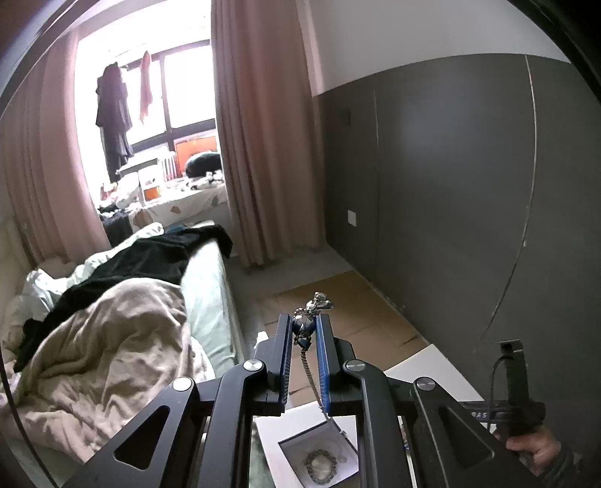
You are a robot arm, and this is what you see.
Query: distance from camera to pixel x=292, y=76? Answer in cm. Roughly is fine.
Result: Roughly 116 cm.
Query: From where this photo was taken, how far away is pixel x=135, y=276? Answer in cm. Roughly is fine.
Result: Roughly 77 cm.
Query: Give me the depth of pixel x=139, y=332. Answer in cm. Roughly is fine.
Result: Roughly 46 cm.
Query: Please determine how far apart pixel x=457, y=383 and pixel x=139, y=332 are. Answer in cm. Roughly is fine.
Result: Roughly 76 cm.
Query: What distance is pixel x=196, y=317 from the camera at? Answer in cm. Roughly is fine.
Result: Roughly 67 cm.
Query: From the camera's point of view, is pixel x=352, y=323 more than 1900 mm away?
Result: Nope.
